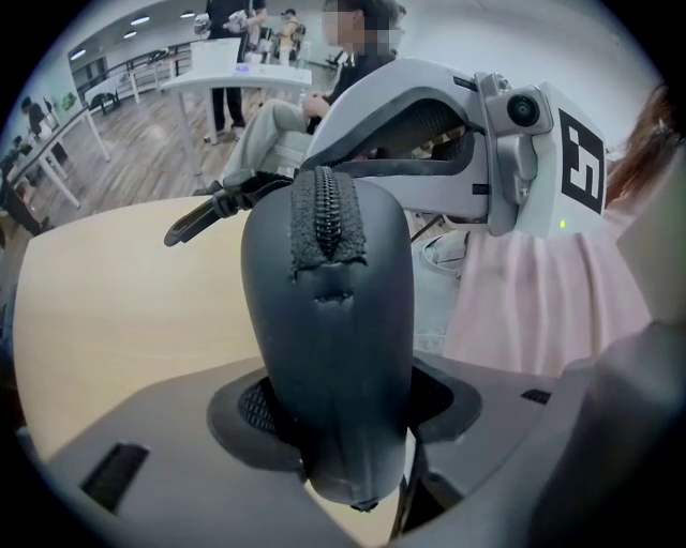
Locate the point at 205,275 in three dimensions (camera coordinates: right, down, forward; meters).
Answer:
(-0.196, 0.005, 0.187)

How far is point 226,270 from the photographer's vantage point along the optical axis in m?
0.201

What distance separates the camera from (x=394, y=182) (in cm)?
6.9

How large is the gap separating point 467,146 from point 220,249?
29.1 centimetres

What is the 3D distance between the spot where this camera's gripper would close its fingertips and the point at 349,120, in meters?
0.132

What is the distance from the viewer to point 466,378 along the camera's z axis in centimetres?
6.5

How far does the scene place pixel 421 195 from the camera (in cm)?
7.2

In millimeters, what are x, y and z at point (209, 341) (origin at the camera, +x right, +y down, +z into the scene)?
(-174, 90, 163)

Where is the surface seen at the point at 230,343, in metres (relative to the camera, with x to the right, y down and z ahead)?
(-0.147, 0.092, 0.174)

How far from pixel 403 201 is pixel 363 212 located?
26mm

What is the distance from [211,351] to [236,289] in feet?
0.292

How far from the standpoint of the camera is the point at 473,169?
2.53 inches

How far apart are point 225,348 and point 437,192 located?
26.2 cm

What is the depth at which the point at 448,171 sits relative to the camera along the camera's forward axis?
66mm

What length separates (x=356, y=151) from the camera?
0.207 ft

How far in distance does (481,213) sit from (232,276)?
10.75 inches

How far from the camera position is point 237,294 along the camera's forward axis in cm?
19.7

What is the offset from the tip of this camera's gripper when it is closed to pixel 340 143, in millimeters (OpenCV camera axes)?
(-10, -109, -50)

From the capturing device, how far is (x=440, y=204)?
0.074 metres
